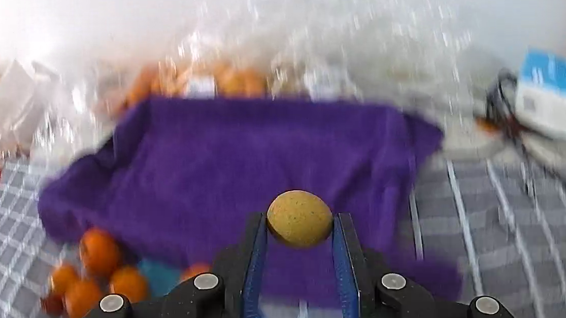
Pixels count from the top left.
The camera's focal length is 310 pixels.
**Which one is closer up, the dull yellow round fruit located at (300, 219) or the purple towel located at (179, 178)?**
The dull yellow round fruit

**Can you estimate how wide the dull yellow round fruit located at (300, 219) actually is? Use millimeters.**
24 millimeters

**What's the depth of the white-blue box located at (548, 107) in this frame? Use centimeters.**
29.0 centimeters

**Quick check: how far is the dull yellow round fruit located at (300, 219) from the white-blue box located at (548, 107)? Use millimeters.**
358 millimeters

